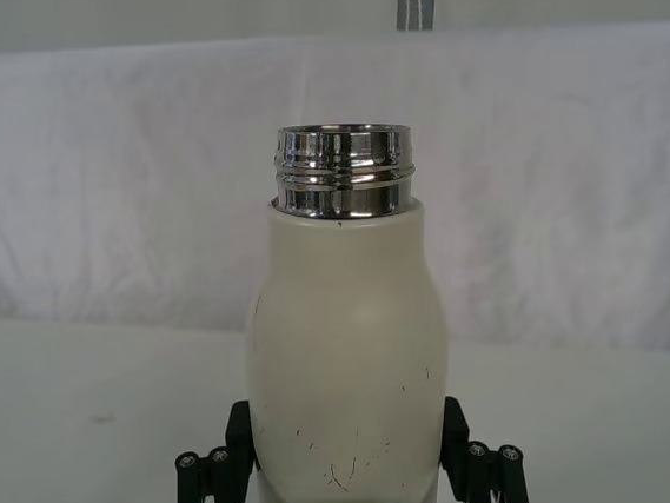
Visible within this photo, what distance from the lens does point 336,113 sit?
49.1 cm

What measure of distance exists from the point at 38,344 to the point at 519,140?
55.0 cm

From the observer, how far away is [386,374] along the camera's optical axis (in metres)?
0.133

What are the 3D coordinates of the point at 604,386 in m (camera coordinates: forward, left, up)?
(0.391, -0.229, -0.115)

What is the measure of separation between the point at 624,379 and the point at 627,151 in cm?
22.7

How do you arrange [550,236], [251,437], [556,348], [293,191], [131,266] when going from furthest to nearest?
[131,266] → [550,236] → [556,348] → [251,437] → [293,191]

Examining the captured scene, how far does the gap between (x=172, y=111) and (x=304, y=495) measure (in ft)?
1.539

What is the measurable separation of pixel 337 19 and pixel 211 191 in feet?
1.133

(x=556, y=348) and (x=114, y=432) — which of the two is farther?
(x=556, y=348)

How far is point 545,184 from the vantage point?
0.487 m

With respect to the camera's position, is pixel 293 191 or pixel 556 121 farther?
pixel 556 121

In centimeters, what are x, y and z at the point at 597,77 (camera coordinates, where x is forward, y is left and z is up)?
(45.6, -25.5, 17.0)

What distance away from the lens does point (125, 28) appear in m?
0.742

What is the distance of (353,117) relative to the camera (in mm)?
490

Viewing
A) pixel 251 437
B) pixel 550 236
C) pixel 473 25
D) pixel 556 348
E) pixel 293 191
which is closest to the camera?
pixel 293 191

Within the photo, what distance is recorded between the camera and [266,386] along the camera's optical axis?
0.141 metres

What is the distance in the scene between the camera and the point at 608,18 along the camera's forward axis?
638mm

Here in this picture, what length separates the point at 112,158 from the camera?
538 mm

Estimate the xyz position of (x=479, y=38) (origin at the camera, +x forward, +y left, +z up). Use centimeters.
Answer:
(46.0, -14.2, 20.9)

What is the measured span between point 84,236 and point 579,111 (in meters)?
0.580

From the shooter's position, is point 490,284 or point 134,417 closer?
point 134,417

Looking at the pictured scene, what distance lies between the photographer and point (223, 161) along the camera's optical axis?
52.1cm

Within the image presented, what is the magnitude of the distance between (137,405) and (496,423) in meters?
0.291
